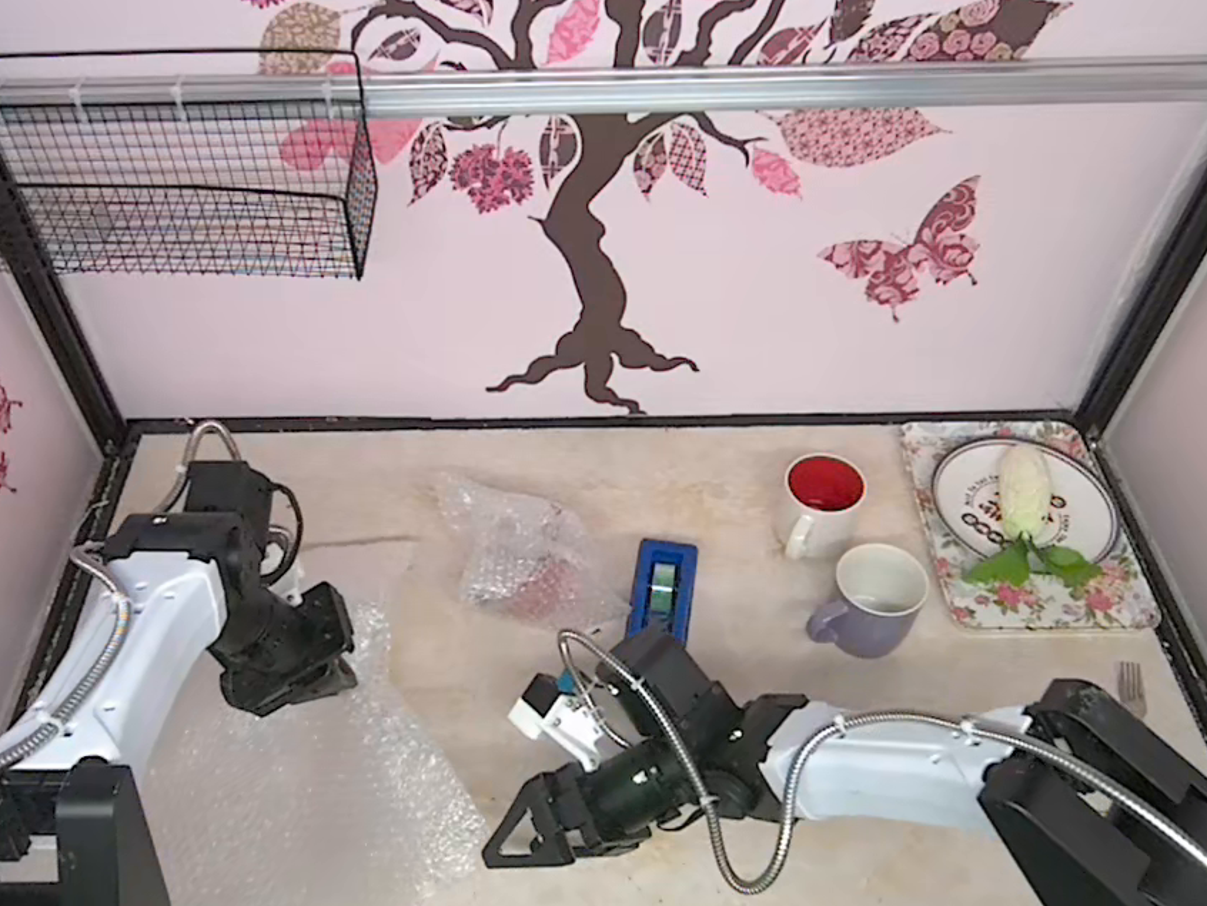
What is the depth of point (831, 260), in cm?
113.1
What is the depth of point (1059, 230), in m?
1.11
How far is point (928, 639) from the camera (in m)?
1.04
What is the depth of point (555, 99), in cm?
95.4
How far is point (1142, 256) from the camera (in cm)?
112.9
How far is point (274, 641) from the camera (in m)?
0.75
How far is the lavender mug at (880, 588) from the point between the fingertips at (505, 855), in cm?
45.7
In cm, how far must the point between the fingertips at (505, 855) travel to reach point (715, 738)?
21.4
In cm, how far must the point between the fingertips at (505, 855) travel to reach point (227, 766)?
27.5
